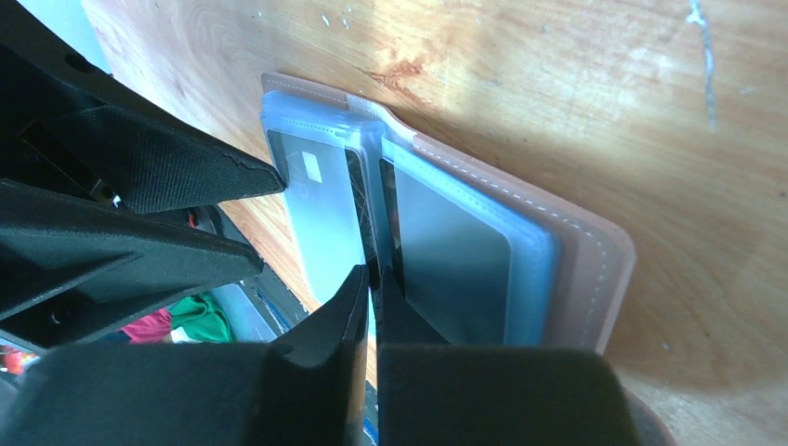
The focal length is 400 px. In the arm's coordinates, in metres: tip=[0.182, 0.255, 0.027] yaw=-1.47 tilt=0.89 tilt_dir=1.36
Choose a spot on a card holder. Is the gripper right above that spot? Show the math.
Card holder: pixel (597, 248)
Spot straight below the gripper: (400, 258)
Offset right in the picture ≈ 0.066 m
Offset up in the picture ≈ 0.048 m
Picture right, in the arm's axes = (cos(yaw), sin(yaw)) = (cos(-1.47), sin(-1.47)) = (0.101, -0.995)
Picture up, in the arm's axes = (-sin(yaw), cos(yaw)) = (0.995, 0.101)
Move = offset right × picture right + offset up × picture up = 0.066 × (0.101, -0.995) + 0.048 × (0.995, 0.101) = (0.054, -0.061) m
Goal = tip + move = (0.182, 0.255) + (0.054, -0.061) = (0.236, 0.194) m
Length of the move = √(0.054² + (-0.061)²) = 0.081 m
Lined up (within 0.02 m)? 0.081 ≥ 0.02, so no
